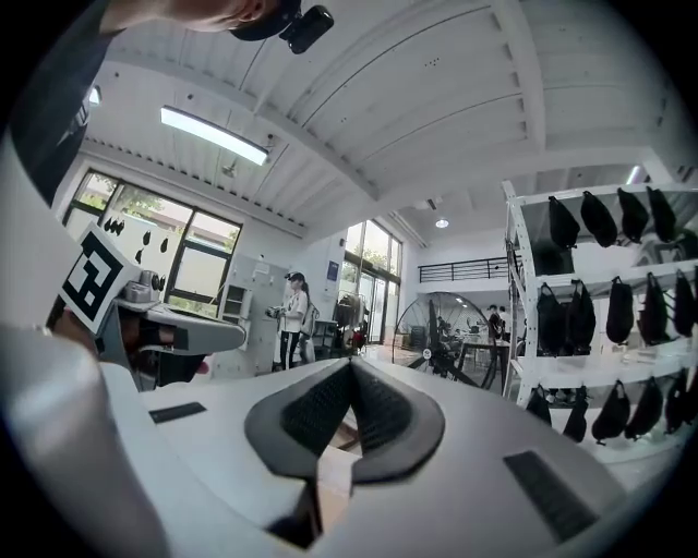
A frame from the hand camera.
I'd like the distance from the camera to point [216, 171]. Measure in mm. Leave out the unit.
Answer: 1810
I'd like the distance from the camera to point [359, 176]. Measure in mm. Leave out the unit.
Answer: 1876
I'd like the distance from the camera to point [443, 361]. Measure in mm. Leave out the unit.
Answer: 840
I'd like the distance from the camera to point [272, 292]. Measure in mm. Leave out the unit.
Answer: 2540
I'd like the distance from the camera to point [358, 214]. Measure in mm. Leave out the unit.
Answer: 2396
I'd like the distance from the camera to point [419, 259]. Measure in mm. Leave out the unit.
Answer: 6736
